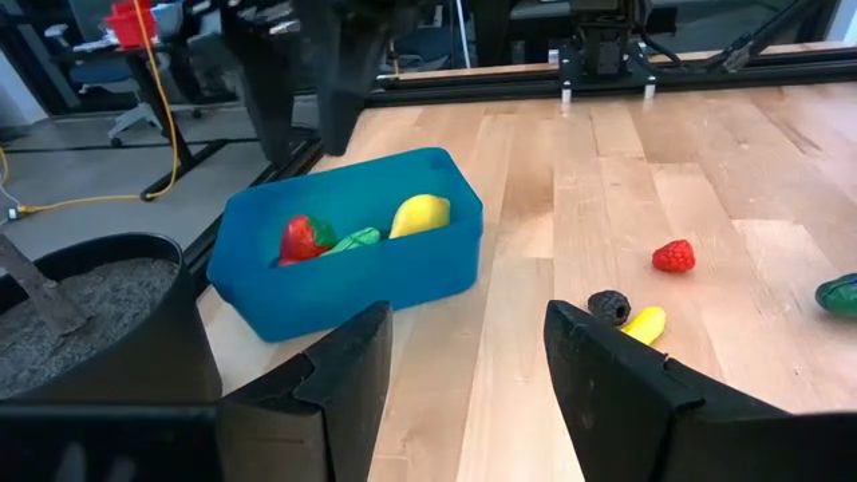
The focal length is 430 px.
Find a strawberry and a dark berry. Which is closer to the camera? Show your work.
Strawberry: pixel (674, 260), depth ≈ 30.2 cm
Dark berry: pixel (608, 303), depth ≈ 27.1 cm
Compare the depths: 27.1 < 30.2
Closer to the camera: dark berry
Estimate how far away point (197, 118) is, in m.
3.60
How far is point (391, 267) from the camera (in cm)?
28.3
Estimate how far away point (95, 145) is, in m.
3.40
